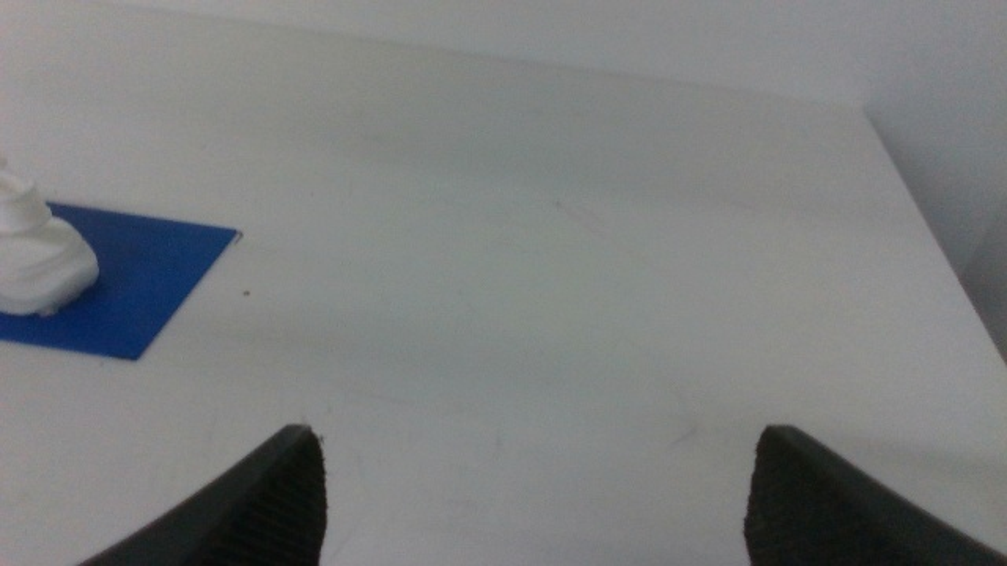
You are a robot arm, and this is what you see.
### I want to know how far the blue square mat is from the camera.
around 34.9 cm

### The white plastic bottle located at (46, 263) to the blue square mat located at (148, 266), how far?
around 4.8 cm

